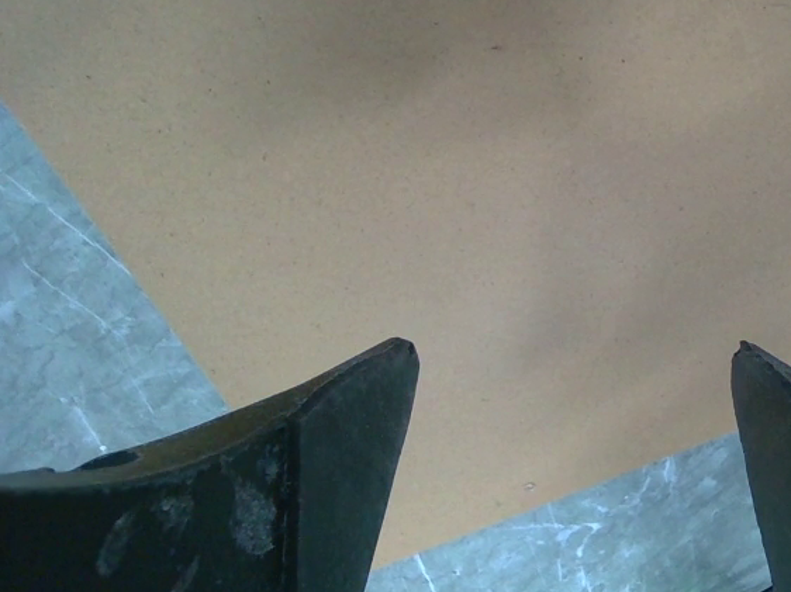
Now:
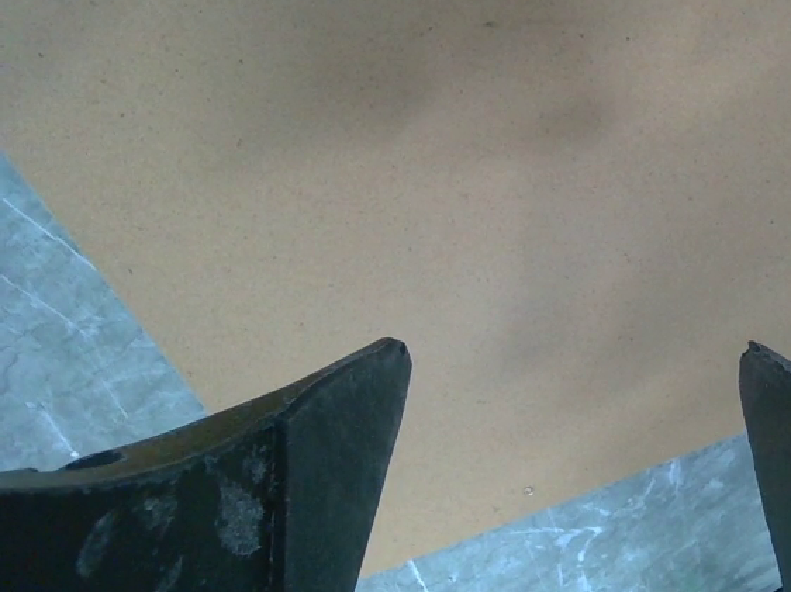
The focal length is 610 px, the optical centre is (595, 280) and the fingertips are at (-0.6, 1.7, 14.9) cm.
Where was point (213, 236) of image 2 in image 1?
[238, 243]
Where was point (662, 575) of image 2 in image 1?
[658, 572]
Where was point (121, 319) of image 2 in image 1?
[151, 320]
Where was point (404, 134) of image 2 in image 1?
[416, 148]
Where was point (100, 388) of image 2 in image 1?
[129, 385]
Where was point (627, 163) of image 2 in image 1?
[622, 175]
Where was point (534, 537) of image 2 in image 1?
[535, 533]
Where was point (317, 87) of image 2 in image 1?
[337, 106]
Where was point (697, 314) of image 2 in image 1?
[689, 317]
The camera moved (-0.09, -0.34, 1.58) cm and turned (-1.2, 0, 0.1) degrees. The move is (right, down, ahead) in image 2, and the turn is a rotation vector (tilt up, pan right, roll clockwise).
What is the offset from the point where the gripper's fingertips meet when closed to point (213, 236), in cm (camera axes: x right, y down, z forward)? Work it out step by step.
Same point in image 1: (238, 243)
Lens distortion: small
With the camera's turn undone = (238, 243) rotated by (1.2, 0, -0.1) degrees = (237, 231)
Disparity in x = 237 - 213 = 24 px
Pixels from centre = 237 - 595 = -358 px
Depth = (focal length * move right - pixels from centre * move ahead) / disparity = (610 * (-0.09) - (-358) * 1.58) / 24 = (-54.9 - (-565.64)) / 24 = 510.74 / 24 = 21.3 cm
Right of the camera ≈ -13.5 cm
Down from the camera ≈ -1.6 cm
Offset = (right, down, depth) - fingertips = (-13.5, -1.6, 21.3) - (-0.6, 1.7, 14.9) = (-12.9, -3.3, 6.4) cm
Between the fingers? no
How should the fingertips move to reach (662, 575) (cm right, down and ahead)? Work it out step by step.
Same point in image 1: (658, 572)
Lens distortion: small
With the camera's turn undone = (658, 572) rotated by (1.2, 0, -0.1) degrees = (658, 556)
Disparity in y = 556 - 575 = -19 px
Pixels from centre = 556 - 280 = 276 px
Depth = (focal length * move down - pixels from centre * move ahead) / disparity = (610 * (-0.34) - 276 * 1.58) / (-19) = (-207.4 - 436.08) / (-19) = -643.48 / (-19) = 33.9 cm
Right of the camera ≈ 3.7 cm
Down from the camera ≈ 16.5 cm
Offset = (right, down, depth) - fingertips = (3.7, 16.5, 33.9) - (-0.6, 1.7, 14.9) = (4.3, 14.8, 19.0) cm
Between the fingers? no
